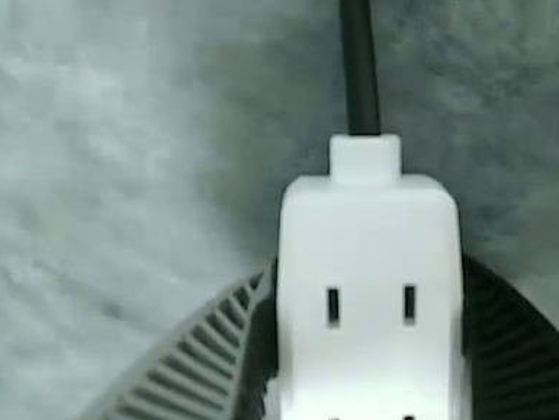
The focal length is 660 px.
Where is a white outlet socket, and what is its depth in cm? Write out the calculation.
Pixel: (368, 329)
Endpoints: (278, 310), (462, 310)
Size in pixels = 462 − 278 = 184 px
Physical size ≈ 2.7 cm
Depth = focal length × physical size ÷ size in pixels = 660 × 2.7 ÷ 184 = 9.7 cm
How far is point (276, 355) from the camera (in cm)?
10.6
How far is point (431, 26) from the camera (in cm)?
10.1
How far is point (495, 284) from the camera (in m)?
0.108
